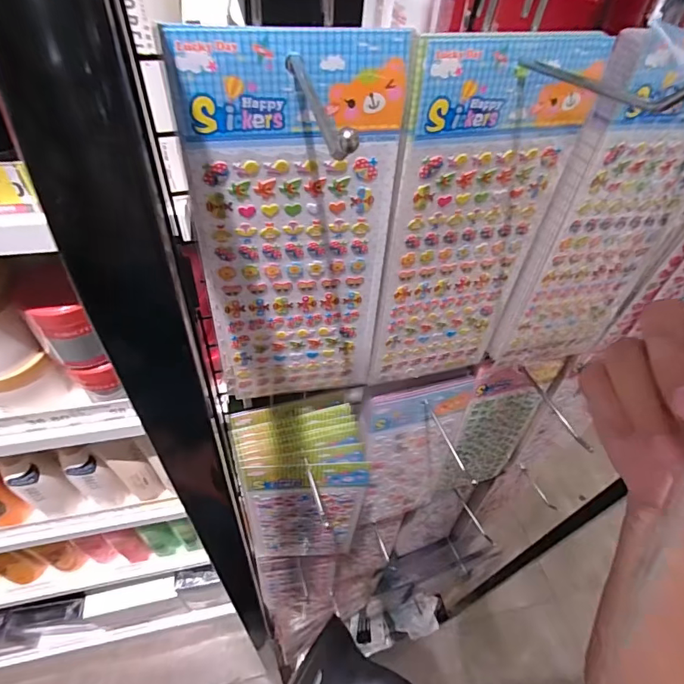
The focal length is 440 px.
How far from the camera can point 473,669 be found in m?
1.29

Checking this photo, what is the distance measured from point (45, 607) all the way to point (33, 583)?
15.7cm

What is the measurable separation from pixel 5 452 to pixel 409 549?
2.051 feet

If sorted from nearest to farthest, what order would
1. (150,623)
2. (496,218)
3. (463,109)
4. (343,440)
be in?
(463,109)
(496,218)
(343,440)
(150,623)

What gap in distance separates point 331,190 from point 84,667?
157.7 centimetres

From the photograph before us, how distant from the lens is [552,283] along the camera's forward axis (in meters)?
0.32

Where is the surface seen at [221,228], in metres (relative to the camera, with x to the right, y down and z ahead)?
(-0.062, -0.058, 0.226)

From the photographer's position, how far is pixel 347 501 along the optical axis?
399mm

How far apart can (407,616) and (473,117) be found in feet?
4.43

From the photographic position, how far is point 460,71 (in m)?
0.20

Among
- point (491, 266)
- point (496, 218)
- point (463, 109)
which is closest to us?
point (463, 109)

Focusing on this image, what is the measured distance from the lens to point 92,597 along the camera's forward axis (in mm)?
1086

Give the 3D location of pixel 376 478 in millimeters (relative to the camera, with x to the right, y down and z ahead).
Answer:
(37, 148, 477)

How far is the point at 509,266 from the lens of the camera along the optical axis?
0.997 feet

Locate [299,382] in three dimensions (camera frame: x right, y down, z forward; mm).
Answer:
(-32, 31, 338)

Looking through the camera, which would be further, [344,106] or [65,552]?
[65,552]

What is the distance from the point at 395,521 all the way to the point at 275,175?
0.56m

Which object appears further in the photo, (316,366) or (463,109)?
(316,366)

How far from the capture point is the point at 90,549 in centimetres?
93.7

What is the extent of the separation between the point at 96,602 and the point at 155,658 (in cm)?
31.0

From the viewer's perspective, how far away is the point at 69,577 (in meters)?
1.00

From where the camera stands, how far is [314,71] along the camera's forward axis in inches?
7.24

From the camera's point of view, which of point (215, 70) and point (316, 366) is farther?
point (316, 366)
